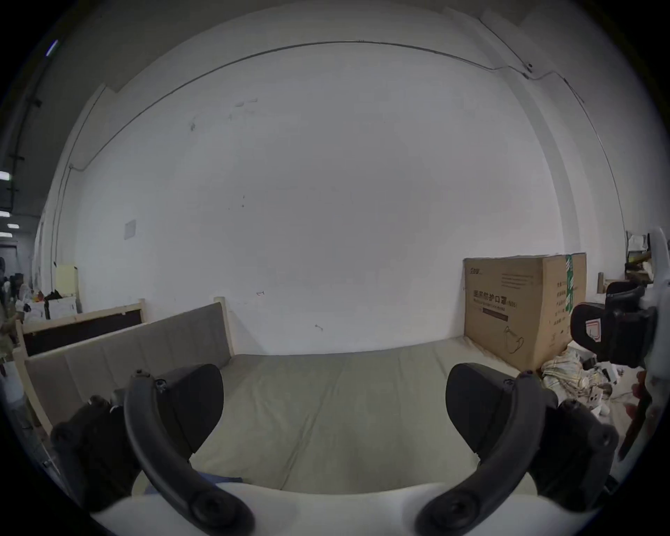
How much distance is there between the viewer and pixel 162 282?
113.7 centimetres

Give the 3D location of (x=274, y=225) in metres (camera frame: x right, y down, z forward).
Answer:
(-0.355, -0.252, 1.098)

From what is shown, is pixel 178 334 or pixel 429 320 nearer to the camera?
pixel 178 334

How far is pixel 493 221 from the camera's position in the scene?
1.040 metres

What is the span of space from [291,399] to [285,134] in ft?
4.823

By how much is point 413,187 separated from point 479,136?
0.820 m

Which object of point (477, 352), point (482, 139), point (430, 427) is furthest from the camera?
point (482, 139)

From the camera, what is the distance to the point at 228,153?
110.3cm

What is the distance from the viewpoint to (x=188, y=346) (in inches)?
27.59

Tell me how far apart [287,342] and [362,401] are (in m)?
0.615

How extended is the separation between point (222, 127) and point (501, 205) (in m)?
2.127

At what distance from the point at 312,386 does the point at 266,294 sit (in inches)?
22.94

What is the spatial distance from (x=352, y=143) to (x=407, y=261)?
0.795 m

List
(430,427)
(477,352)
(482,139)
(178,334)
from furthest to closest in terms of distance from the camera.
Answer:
1. (482,139)
2. (477,352)
3. (178,334)
4. (430,427)

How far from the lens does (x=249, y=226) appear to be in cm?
110.4

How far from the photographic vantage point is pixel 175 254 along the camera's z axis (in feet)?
3.704

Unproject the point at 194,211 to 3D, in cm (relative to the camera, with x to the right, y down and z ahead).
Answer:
(-97.8, -40.0, 111.9)

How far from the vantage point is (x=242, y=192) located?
3.617 ft

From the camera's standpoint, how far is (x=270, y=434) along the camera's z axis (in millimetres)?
457

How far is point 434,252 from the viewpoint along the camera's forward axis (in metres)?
1.068

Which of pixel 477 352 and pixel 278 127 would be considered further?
pixel 278 127

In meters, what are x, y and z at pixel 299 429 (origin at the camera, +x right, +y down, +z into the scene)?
(-0.115, 0.511, 0.493)

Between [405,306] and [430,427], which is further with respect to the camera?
[405,306]
